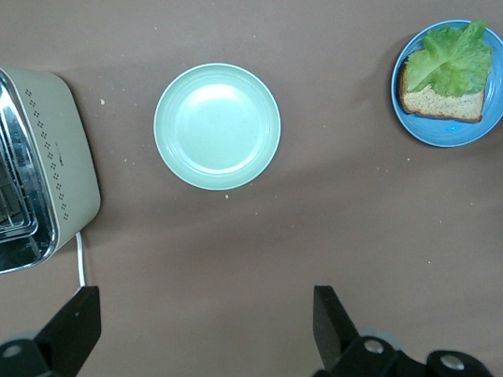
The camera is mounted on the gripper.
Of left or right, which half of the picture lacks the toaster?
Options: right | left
right
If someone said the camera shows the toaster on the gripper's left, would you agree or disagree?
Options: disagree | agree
agree
